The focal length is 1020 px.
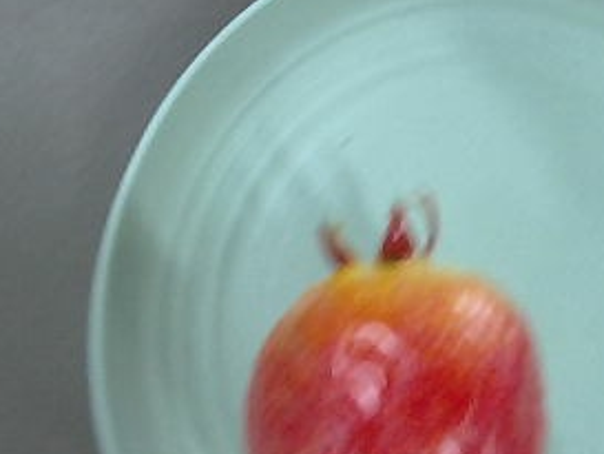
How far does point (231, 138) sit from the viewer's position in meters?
0.302

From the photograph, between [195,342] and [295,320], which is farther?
[195,342]

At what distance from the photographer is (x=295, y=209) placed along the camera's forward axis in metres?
0.308

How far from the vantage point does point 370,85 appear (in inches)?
12.42

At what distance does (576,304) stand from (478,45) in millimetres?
86

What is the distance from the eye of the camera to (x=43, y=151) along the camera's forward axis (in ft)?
1.030

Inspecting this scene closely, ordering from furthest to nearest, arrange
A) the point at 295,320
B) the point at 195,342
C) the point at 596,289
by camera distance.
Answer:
1. the point at 596,289
2. the point at 195,342
3. the point at 295,320

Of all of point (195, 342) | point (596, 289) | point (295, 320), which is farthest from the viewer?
point (596, 289)

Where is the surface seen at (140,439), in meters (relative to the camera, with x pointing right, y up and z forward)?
(-0.046, -0.061, 0.295)

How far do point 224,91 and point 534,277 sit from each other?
4.29 inches

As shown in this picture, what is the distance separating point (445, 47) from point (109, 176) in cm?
11.2

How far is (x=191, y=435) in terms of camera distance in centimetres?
28.2

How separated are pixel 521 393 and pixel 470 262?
71 millimetres

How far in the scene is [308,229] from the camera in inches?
12.15

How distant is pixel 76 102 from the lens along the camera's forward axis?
0.317 metres

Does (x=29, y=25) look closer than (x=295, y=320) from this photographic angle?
No

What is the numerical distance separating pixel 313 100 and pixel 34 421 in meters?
0.126

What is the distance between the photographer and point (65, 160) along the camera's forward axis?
0.314m

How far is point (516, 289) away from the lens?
309mm

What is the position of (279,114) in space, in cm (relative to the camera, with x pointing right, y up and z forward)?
(-0.7, 3.4, 30.8)

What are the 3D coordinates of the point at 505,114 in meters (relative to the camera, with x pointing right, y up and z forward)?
(0.064, 0.035, 0.318)
